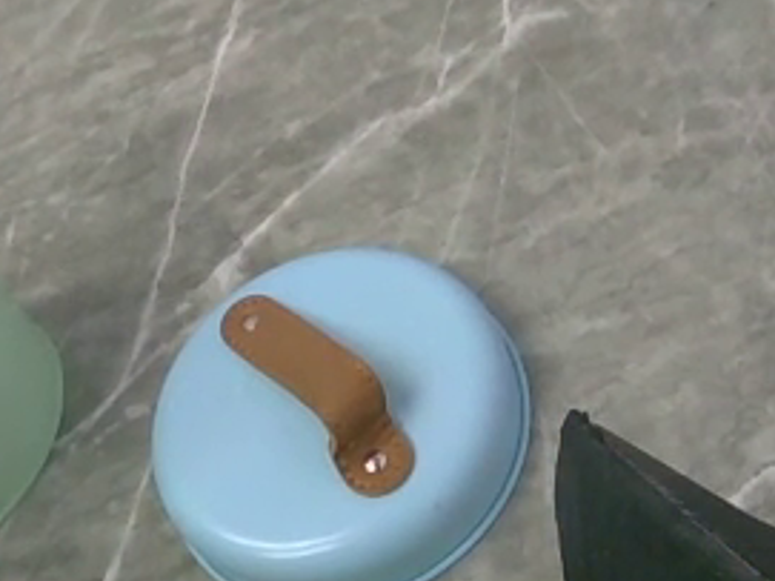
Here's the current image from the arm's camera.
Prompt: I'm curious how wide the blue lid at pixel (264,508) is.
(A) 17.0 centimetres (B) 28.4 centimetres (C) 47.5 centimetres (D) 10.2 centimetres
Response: (D)

